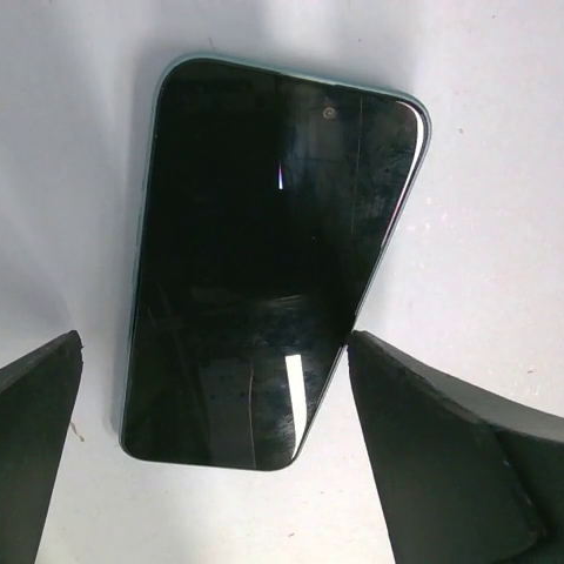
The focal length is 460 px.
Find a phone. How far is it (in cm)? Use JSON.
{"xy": [281, 176], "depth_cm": 12.2}
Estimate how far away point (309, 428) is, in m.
0.17
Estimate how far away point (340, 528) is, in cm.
21.8
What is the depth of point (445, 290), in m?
0.15
